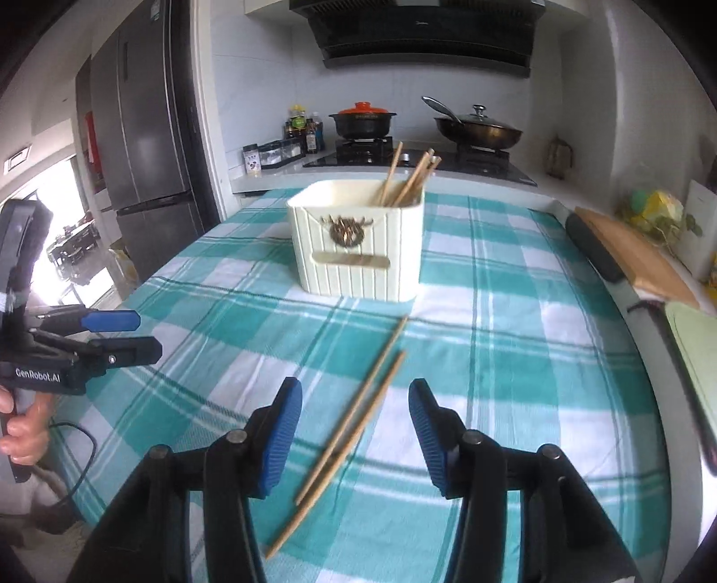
Question: Quick one: depth of point (258,152)? In millimeters, please.
Answer: 816 millimeters

Question: Say the depth of point (439,267). In millimeters, please.
Answer: 403 millimeters

Question: Looking at this photo, what's the depth of point (248,140)? In millimeters, please.
Answer: 852 millimeters

Question: I'd like the distance from the camera to point (545,306). In millimeters, please.
Answer: 317 millimeters

Question: From the camera, how far is point (520,401)? In millimeters, please.
Answer: 221 millimeters

Question: farther from camera: point (289,300) than point (529,132)? Write 1 for yes and 0 for no.
Answer: 0

Question: Can you measure point (439,267) to point (529,132)? In millimeters, please.
Answer: 1056 millimeters

